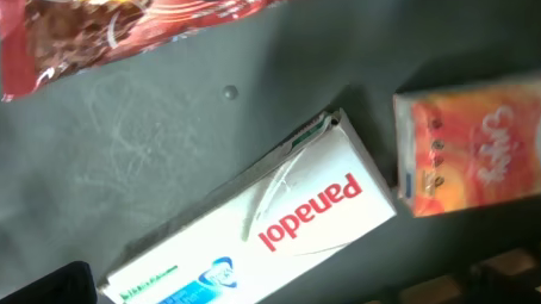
**Question:** If we want the gripper closer to the red-and-white packet at (x=86, y=5), do we nudge it right or left?
**Answer:** Left

**Question:** Must the box at (x=489, y=135) go left or right to be in the horizontal centre of the picture?
**Answer:** Left

**Question:** Quick check: if the gripper pushes 4 inches straight ahead, do the fingertips go beyond the red-and-white packet at (x=86, y=5)? Reply YES or NO.
**Answer:** YES

**Question:** In the photo, which way is away from the red-and-white packet at (x=86, y=5) for the gripper, vertically speaking?
**Answer:** Down

